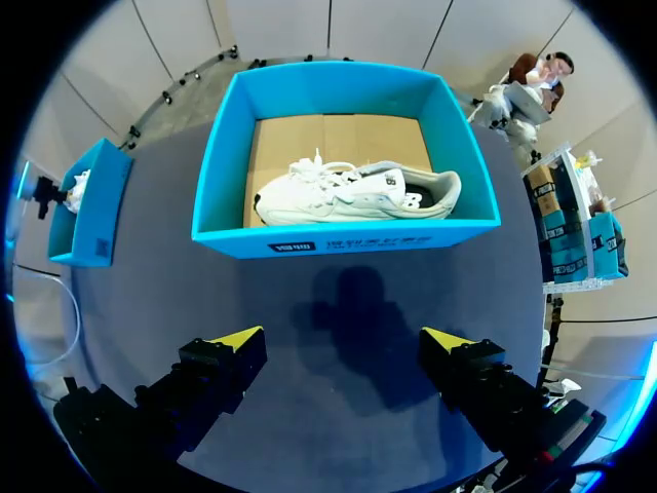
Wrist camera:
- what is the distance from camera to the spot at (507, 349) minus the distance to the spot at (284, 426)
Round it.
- 5cm.
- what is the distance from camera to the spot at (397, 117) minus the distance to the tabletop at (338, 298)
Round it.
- 6cm.
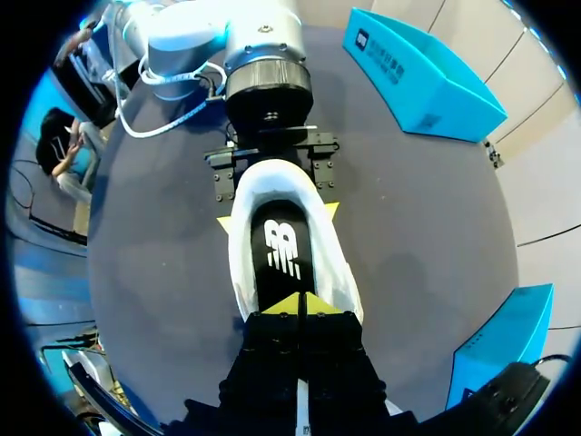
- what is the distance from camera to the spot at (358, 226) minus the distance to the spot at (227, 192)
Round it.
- 6cm.
